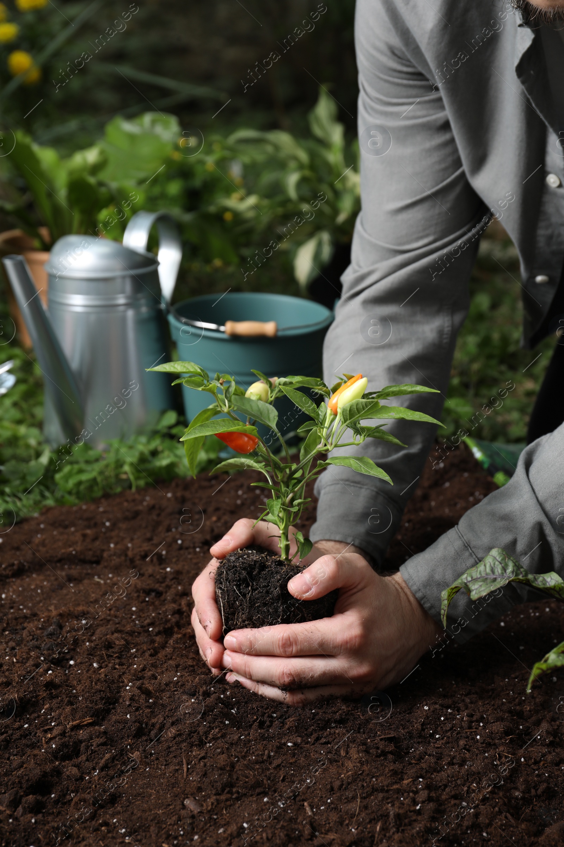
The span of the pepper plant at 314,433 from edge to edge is 0.22 metres.
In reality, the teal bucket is 0.23 metres wide.
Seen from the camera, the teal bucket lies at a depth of 1.40 metres.
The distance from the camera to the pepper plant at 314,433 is 0.85 metres.
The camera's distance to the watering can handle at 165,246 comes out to 1.53 metres.
